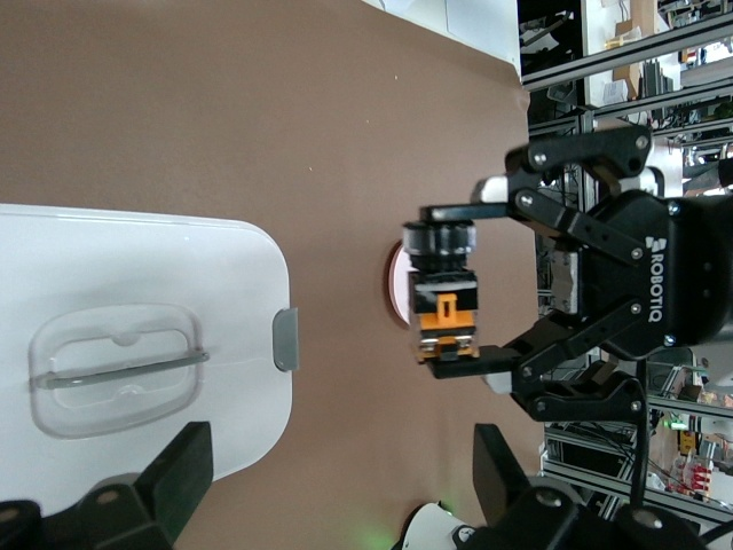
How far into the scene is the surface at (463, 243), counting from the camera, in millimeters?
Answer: 197 mm
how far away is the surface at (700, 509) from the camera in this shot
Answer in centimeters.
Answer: 112.3 cm
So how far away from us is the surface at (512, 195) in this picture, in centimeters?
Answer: 20.3 cm
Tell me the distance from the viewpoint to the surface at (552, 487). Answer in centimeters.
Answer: 10.8 cm
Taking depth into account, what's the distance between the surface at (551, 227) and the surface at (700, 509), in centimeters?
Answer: 133.3 cm
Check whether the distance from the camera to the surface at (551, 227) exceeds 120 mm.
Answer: Yes
